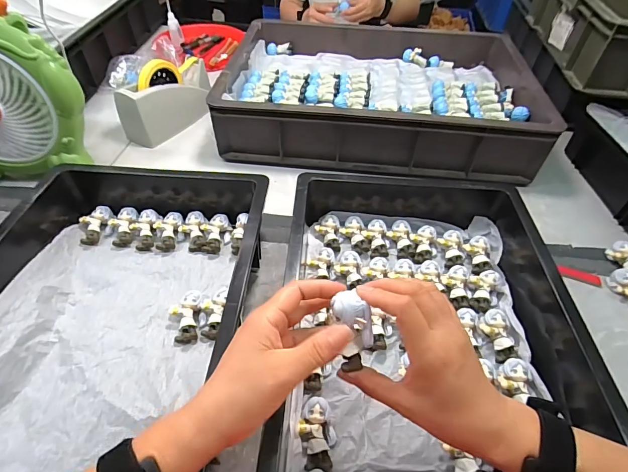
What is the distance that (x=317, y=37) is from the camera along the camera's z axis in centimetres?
81.4

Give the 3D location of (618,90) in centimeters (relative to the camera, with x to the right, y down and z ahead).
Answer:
(49.6, -23.6, 59.2)

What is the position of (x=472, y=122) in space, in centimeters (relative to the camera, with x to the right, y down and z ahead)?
(24.4, -17.5, 56.1)

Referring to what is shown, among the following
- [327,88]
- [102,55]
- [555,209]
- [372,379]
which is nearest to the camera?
[372,379]

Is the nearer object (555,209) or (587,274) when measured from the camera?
(587,274)

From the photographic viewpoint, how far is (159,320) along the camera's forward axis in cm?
43.8

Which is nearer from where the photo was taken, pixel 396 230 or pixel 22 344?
pixel 22 344

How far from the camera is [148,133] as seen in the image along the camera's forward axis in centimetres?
66.7

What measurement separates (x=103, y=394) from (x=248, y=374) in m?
0.234

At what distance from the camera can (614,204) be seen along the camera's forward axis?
56.3 cm

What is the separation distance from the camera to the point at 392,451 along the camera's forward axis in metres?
0.358

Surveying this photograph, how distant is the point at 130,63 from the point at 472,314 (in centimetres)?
86.3

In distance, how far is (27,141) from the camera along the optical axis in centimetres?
58.7

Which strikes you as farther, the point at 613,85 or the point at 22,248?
the point at 613,85

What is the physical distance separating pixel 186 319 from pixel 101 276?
0.141 metres

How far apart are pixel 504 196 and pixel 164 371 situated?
483 millimetres

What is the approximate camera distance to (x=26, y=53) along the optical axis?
48.0 cm

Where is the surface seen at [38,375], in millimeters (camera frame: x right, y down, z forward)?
(-301, 152, 397)

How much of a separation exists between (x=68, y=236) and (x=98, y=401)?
0.838 feet

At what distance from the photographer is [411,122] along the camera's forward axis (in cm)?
58.0

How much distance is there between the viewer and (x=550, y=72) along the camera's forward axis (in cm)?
75.3

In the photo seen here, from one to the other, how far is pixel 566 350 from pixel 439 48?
65.2 cm

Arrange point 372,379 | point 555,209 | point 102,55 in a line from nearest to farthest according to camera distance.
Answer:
point 372,379 → point 555,209 → point 102,55
